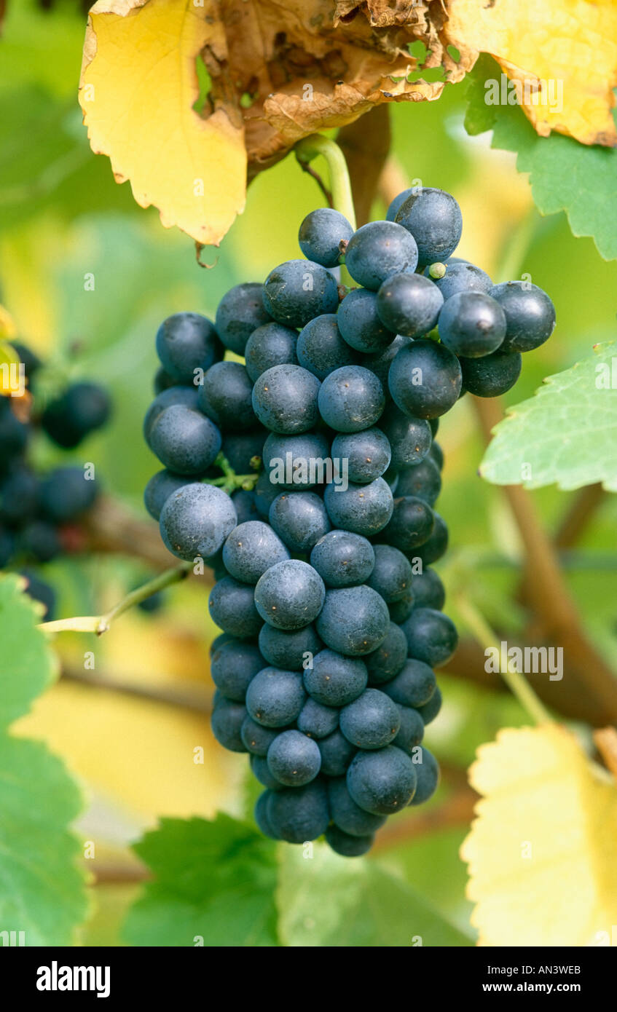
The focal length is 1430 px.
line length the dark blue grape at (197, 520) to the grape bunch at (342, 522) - 0.03 m.
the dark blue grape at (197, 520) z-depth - 0.29 m.
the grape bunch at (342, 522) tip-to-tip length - 0.13 m.
